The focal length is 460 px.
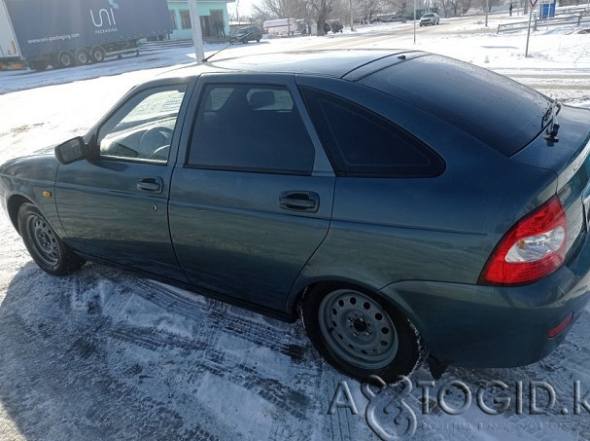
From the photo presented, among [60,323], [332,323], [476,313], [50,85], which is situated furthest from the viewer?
[50,85]

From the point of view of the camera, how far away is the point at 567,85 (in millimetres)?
10217

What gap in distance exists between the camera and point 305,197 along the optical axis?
2367 millimetres

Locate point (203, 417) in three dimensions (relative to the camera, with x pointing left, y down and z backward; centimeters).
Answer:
(50, 108, -255)

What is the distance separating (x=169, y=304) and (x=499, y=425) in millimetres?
2401

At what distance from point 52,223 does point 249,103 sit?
2169 millimetres

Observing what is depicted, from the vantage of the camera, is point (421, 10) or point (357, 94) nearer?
point (357, 94)

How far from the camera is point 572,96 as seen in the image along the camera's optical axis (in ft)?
29.1

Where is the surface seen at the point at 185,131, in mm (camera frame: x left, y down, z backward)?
(701, -565, -2919)

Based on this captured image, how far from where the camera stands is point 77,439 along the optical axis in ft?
8.15

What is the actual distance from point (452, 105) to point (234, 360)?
6.52ft

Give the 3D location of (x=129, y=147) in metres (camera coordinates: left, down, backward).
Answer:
(1.19, -0.52, -3.30)

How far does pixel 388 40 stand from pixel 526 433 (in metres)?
32.7

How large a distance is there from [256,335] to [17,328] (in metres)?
1.85

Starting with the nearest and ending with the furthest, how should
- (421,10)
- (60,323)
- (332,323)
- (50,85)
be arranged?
1. (332,323)
2. (60,323)
3. (50,85)
4. (421,10)

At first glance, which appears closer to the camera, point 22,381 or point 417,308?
point 417,308

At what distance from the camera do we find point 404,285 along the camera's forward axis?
7.11 ft

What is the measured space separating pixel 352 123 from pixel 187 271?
153cm

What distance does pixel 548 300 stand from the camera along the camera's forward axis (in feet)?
6.51

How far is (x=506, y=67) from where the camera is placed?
13.7 metres

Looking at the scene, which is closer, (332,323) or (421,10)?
(332,323)

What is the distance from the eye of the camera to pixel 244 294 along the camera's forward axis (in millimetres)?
2891

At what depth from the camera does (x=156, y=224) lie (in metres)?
3.05
